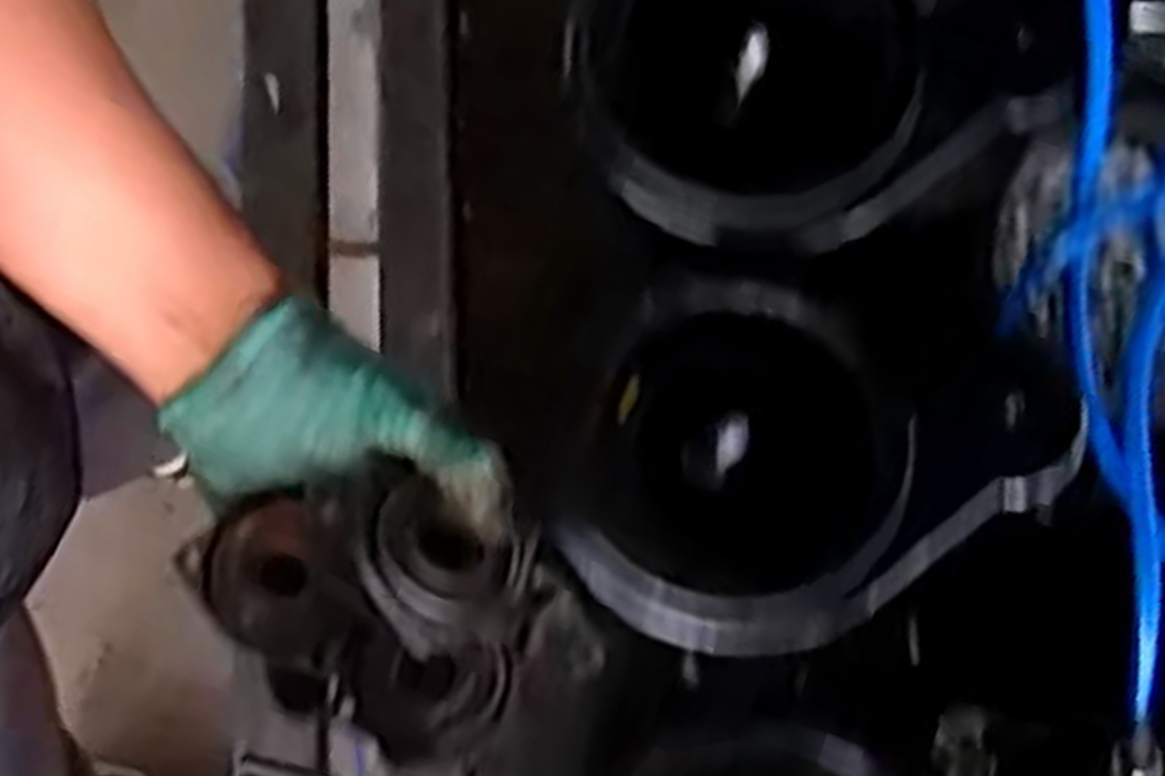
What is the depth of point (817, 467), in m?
0.433
